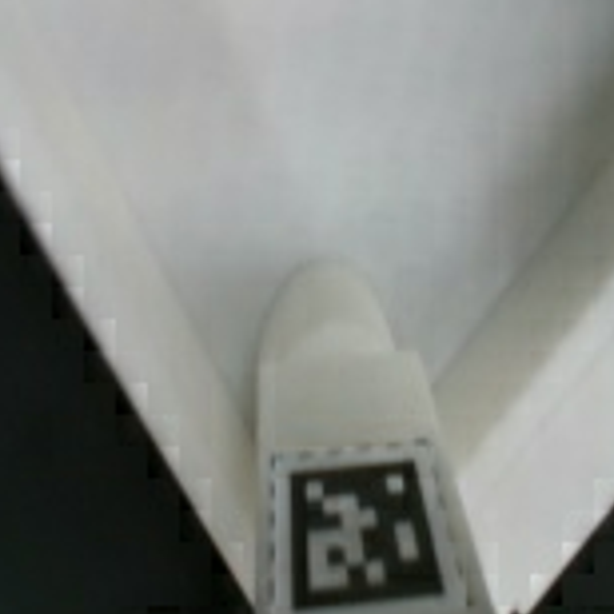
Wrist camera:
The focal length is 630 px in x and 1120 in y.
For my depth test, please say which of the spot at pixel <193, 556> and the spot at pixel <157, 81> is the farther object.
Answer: The spot at pixel <193, 556>
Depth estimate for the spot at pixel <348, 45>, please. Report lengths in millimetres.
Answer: About 140 millimetres
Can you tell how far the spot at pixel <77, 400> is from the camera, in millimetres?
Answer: About 151 millimetres
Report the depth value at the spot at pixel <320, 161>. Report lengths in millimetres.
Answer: About 144 millimetres
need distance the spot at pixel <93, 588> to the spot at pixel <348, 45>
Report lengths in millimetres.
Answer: About 97 millimetres
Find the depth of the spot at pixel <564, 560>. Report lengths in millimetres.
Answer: About 136 millimetres
